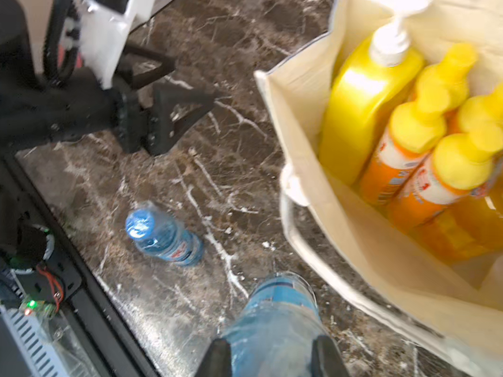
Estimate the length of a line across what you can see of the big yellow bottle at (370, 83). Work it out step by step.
Real span ≈ 7.6 cm
Opposite edges: (338, 74), (407, 94)
Span in the image = √((407 - 338)² + (94 - 74)²) = 72 px
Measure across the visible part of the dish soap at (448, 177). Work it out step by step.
Real span ≈ 5.3 cm
Opposite edges: (431, 153), (462, 197)
Span in the image = √((462 - 431)² + (197 - 153)²) = 54 px
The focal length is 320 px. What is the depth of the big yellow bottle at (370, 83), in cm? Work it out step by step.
Depth = focal length · real span / span in the image = 320 · 7.6 / 72 = 33.8 cm
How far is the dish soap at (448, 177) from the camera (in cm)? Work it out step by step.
Depth = focal length · real span / span in the image = 320 · 5.3 / 54 = 31.4 cm
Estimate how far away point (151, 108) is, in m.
0.293
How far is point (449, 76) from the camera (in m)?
0.317
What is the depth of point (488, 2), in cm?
28.7
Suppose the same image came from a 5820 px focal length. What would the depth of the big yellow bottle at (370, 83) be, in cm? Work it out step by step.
Depth = focal length · real span / span in the image = 5820 · 7.6 / 72 = 614.3 cm
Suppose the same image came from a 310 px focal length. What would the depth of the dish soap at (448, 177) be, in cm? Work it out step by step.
Depth = focal length · real span / span in the image = 310 · 5.3 / 54 = 30.4 cm
